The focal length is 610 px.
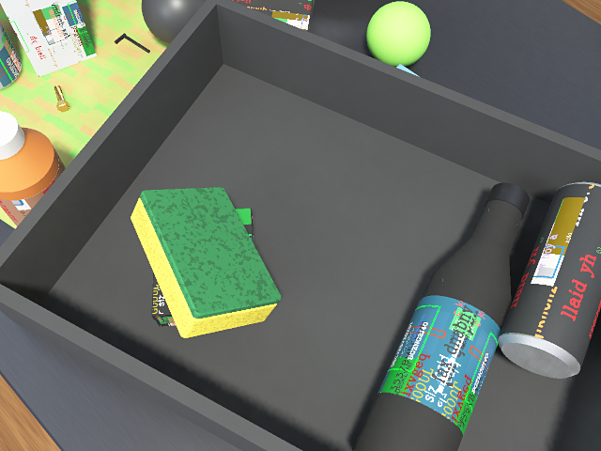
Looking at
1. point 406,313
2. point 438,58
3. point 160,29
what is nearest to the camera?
point 406,313

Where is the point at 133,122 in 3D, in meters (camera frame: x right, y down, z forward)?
(-0.129, -0.079, 0.475)

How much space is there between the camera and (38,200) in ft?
1.446

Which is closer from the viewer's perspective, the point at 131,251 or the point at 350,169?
the point at 131,251

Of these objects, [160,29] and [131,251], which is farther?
[160,29]

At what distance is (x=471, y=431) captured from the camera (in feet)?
1.411

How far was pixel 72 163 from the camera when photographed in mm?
438

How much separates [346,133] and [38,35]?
0.281 meters

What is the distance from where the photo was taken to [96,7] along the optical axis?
2.005 ft

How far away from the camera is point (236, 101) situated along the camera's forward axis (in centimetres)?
55.8

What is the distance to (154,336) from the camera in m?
0.455

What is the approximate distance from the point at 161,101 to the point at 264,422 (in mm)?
264

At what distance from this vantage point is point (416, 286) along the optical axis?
0.480m

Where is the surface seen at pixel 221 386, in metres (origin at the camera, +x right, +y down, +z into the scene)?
(-0.057, 0.115, 0.439)

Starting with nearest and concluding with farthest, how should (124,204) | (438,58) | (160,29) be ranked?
1. (124,204)
2. (160,29)
3. (438,58)

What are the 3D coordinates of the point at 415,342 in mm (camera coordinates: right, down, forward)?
(76, 77, 407)

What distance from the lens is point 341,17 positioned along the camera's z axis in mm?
615

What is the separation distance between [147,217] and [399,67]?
27.2 cm

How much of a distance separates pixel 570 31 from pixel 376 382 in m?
0.413

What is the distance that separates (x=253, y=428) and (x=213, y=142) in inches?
10.48

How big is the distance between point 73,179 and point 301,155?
0.629 feet

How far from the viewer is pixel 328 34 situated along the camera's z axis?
60.4cm
